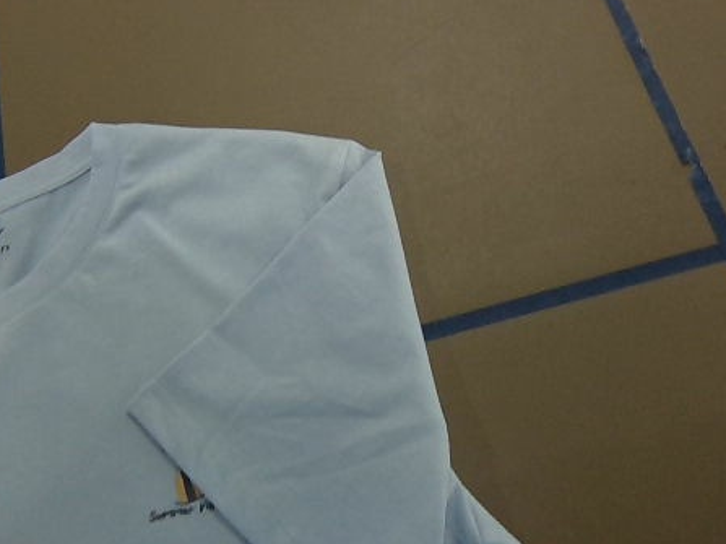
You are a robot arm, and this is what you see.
Operator: Checking: how far is the spot at pixel (0, 374) from my camera right now?
Robot: 0.416 meters
Operator: Tell me which of the spot at pixel (114, 132) and the spot at pixel (56, 470) sits nearer to the lens.
Robot: the spot at pixel (56, 470)
Operator: camera to the spot at pixel (280, 275) distance pls
Robot: 0.423 meters
